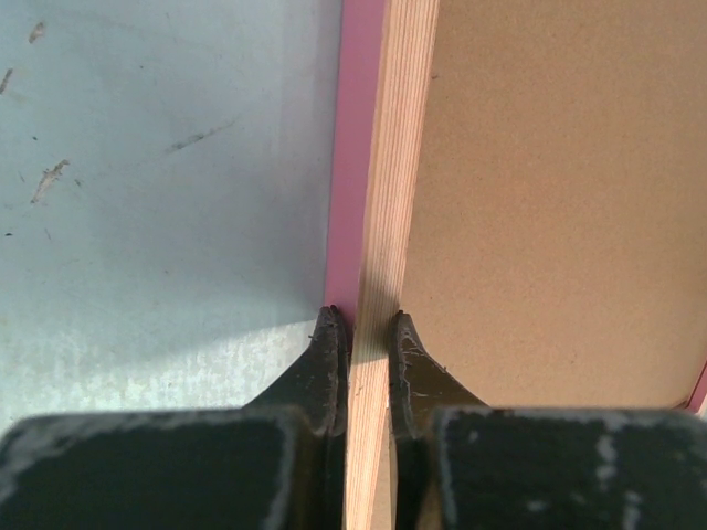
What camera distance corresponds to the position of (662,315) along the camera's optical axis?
0.28 m

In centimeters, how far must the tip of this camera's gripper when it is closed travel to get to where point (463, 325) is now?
5.1

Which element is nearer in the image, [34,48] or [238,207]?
[34,48]

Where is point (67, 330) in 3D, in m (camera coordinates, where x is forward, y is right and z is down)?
(0.119, -0.069, 0.016)

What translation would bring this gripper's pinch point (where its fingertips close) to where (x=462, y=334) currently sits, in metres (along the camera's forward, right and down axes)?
(0.038, 0.036, 0.009)

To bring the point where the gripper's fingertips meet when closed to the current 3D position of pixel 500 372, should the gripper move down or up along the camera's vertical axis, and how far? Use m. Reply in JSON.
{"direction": "down", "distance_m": 0.031}

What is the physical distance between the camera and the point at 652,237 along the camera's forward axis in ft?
0.78

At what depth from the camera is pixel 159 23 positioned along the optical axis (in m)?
0.10

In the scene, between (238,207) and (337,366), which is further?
(238,207)

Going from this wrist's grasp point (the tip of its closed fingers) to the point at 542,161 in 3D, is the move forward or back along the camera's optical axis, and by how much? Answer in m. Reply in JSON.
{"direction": "forward", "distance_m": 0.026}

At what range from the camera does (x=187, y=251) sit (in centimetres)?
12.6

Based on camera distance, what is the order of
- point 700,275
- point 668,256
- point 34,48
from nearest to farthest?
point 34,48 → point 668,256 → point 700,275

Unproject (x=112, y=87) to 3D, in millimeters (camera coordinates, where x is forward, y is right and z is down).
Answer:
(104, -51, -38)

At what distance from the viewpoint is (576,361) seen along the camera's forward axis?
0.24 metres

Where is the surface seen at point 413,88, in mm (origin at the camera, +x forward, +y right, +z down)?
(116, 15, -43)

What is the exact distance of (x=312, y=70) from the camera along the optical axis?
12.4cm

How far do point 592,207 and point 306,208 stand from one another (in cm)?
13.5

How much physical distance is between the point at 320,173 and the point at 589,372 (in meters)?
0.20

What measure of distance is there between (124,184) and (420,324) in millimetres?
106

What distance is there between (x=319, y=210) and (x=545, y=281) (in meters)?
0.12

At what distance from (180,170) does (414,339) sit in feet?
0.23

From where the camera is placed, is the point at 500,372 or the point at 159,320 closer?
the point at 159,320

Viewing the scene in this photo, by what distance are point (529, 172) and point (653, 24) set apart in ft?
0.26

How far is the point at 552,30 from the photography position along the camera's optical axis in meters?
0.15

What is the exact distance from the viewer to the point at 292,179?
13.3 cm

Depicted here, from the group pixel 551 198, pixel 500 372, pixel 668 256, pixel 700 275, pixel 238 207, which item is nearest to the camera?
pixel 238 207

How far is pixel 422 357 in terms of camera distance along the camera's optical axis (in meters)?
0.10
